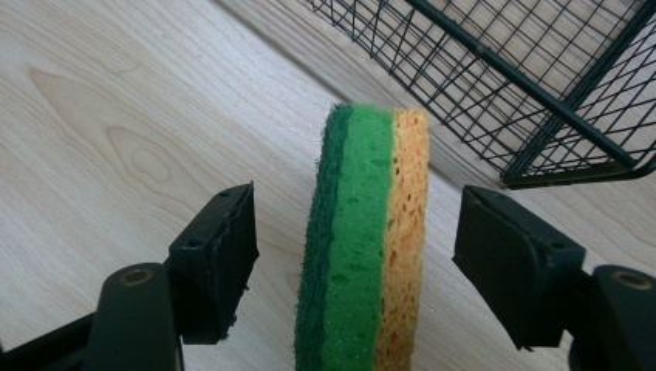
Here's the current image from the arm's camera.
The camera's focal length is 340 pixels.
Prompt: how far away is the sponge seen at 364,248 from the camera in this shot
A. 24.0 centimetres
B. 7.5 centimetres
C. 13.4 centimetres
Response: B

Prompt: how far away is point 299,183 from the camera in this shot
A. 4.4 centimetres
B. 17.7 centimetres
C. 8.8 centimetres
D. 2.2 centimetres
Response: B

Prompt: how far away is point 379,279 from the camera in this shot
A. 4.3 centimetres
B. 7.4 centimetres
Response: B

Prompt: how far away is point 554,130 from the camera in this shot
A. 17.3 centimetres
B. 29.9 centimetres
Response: A

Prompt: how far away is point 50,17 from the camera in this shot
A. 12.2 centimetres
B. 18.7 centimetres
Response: B

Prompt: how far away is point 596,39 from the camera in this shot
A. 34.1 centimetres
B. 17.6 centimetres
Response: B

